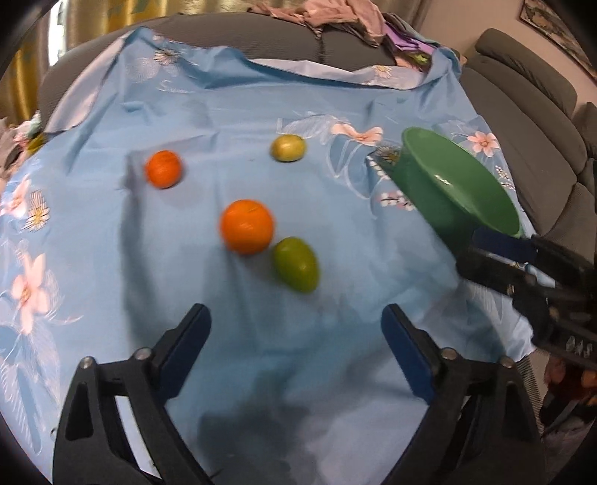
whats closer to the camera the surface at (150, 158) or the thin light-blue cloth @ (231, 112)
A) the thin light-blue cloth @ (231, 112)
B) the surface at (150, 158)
B)
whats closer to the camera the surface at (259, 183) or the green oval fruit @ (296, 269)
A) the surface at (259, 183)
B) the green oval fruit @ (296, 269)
B)
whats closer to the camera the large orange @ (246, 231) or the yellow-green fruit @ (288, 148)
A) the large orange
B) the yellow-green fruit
A)
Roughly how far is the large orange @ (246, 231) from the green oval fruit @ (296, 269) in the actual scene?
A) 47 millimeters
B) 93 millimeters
A)
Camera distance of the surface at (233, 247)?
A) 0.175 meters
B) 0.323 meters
A)
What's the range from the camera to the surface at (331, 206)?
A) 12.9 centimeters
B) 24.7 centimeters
B)
